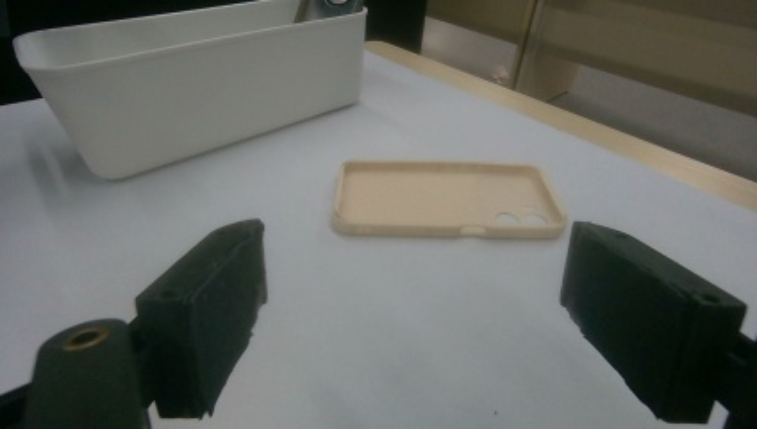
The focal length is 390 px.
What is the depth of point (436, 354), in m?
0.205
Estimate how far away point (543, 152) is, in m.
0.361
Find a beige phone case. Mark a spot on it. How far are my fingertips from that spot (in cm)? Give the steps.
Where the fingertips would meet: pixel (408, 237), depth ≈ 11.2 cm
Beige phone case: pixel (400, 199), depth ≈ 30.3 cm
Forward = object depth - fingertip depth = 30.3 - 11.2 = 19.1 cm
Right of the fingertips ≈ 0.9 cm
Down from the fingertips ≈ -1.8 cm
Straight-line distance = √(forward² + right² + down²) = √(19.1² + 0.9² + (-1.8)²) = 19.2 cm
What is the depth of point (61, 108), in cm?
26.4
